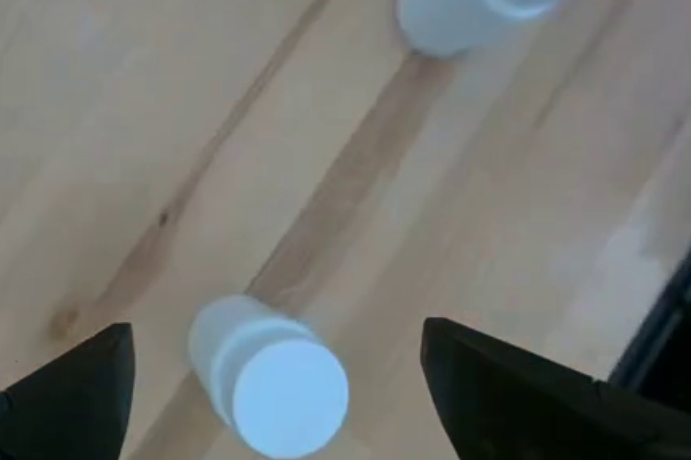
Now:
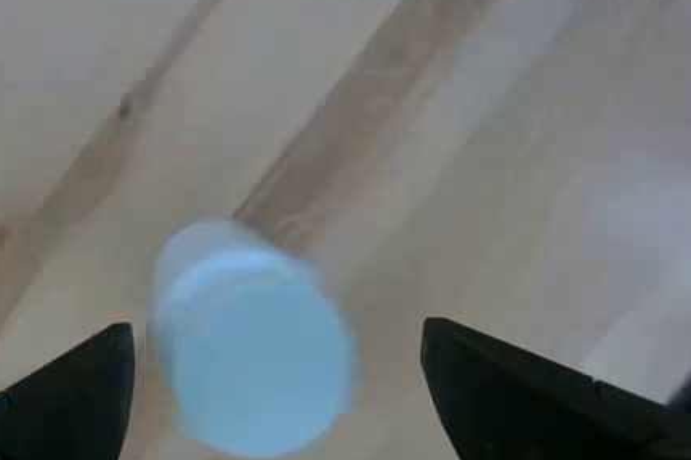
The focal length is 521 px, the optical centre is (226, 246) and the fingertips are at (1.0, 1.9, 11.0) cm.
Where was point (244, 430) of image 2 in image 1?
[272, 439]
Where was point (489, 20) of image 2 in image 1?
[420, 140]
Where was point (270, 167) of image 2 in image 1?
[269, 255]
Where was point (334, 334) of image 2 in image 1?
[332, 367]
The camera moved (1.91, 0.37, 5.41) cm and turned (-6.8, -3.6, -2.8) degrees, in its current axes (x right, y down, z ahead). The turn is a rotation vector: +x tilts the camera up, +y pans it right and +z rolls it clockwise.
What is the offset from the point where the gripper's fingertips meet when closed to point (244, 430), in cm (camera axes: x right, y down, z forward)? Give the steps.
Match in image 1: (272, 439)
Lens distortion: small
With the camera's turn undone = (272, 439) rotated by (6.8, 3.6, 2.8) degrees = (295, 375)
Shift in y = 375 - 430 = -55 px
Pixels from centre = 375 - 246 = 129 px
Depth = (focal length · move down - pixels from centre · move ahead) / shift = (521 · 0.37 - 129 · 5.41) / (-55) = (192.77 - 697.89) / (-55) = -505.12 / (-55) = 9.2 cm
Right of the camera = (x - centre x) · depth / focal length = (244 - 226) · 9.2 / 521 = 0.3 cm
Down from the camera = (y - centre y) · depth / focal length = (430 - 246) · 9.2 / 521 = 3.2 cm
From the fingertips = (right, down, depth) - fingertips = (0.3, 3.2, 9.2) - (1.0, 1.9, 11.0) = (-0.7, 1.3, -1.8) cm
If I closed now, would that point be between the fingertips? yes
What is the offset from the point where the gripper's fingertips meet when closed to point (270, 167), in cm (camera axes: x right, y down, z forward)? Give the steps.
Match in image 1: (269, 255)
Lens distortion: small
With the camera's turn undone = (269, 255) rotated by (6.8, 3.6, 2.8) degrees = (304, 196)
Shift in x = 304 - 270 = 34 px
Pixels from centre = 304 - 226 = 78 px
Depth = (focal length · move right - pixels from centre · move ahead) / shift = (521 · 1.91 - 78 · 5.41) / 34 = (995.11 - 421.98) / 34 = 573.13 / 34 = 16.9 cm
Right of the camera = (x - centre x) · depth / focal length = (270 - 226) · 16.9 / 521 = 1.4 cm
Down from the camera = (y - centre y) · depth / focal length = (167 - 246) · 16.9 / 521 = -2.6 cm
From the fingertips = (right, down, depth) - fingertips = (1.4, -2.6, 16.9) - (1.0, 1.9, 11.0) = (0.4, -4.5, 5.9) cm
If I closed now, would that point be between the fingertips? no
